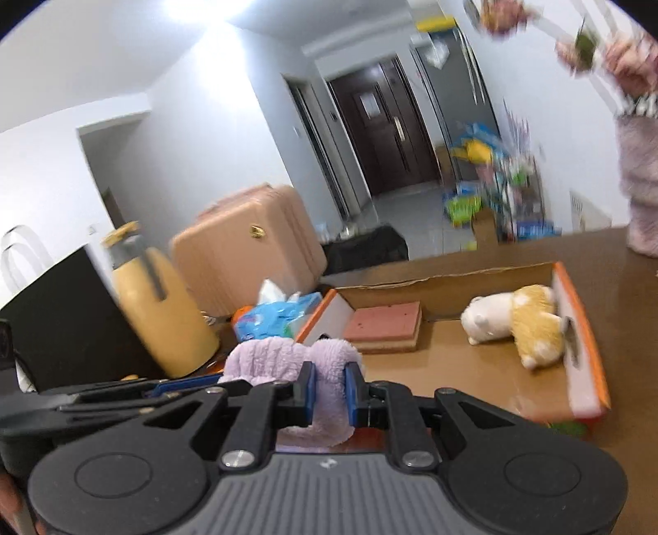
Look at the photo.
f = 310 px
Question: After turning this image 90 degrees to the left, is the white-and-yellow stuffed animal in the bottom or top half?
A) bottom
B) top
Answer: B)

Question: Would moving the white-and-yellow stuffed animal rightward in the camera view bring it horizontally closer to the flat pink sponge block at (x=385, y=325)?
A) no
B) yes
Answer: A)

